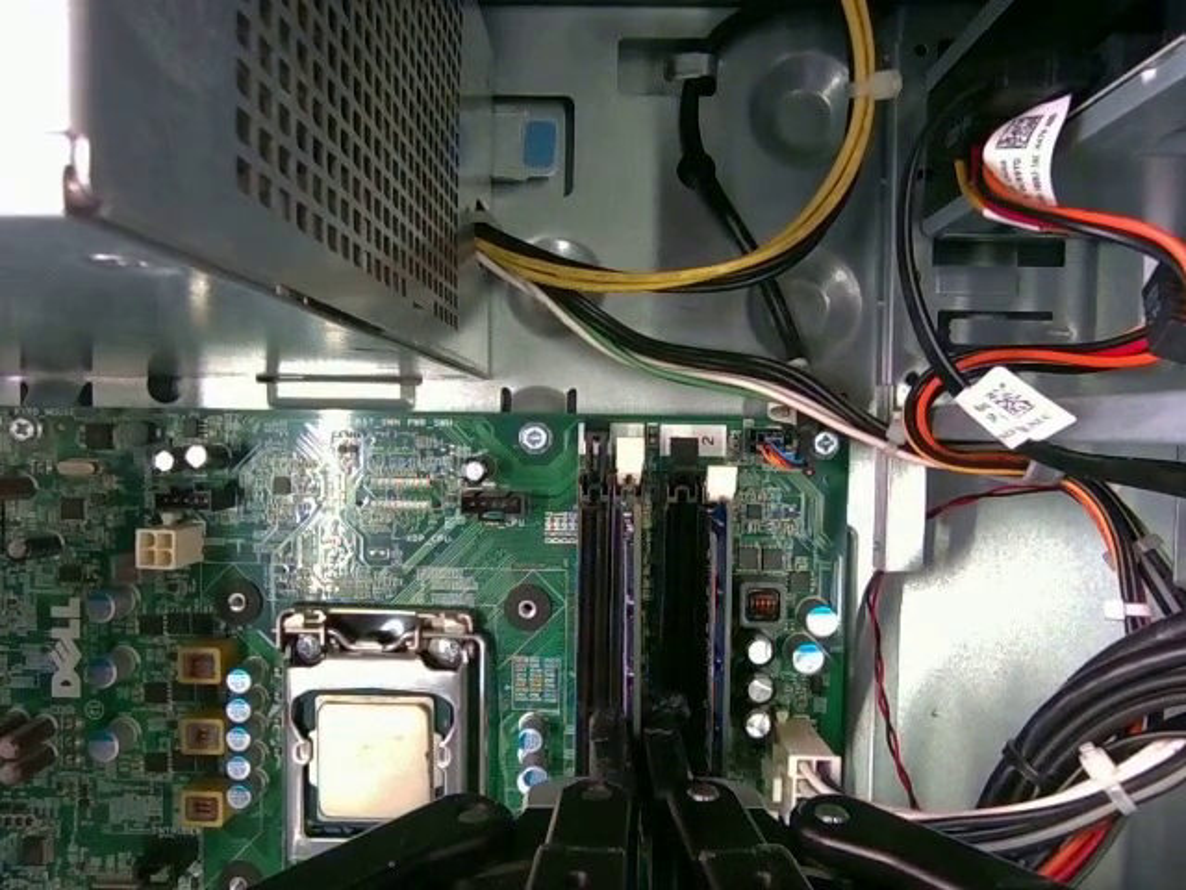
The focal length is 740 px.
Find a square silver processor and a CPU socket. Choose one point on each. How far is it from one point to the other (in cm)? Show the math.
Square silver processor: pixel (373, 764), depth ≈ 18.3 cm
CPU socket: pixel (384, 685), depth ≈ 18.3 cm
Difference in the image plane ≈ 2.1 cm
Depth difference = 18.3 - 18.3 = 0.0 cm
Straight-line distance = sqrt(difference in the image plane^2 + depth difference^2) = sqrt(2.1^2 + 0.0^2) = 2.1 cm
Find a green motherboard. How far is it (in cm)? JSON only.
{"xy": [278, 620], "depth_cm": 18.4}
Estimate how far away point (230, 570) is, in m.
0.188
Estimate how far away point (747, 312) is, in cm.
19.2
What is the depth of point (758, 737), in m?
0.175
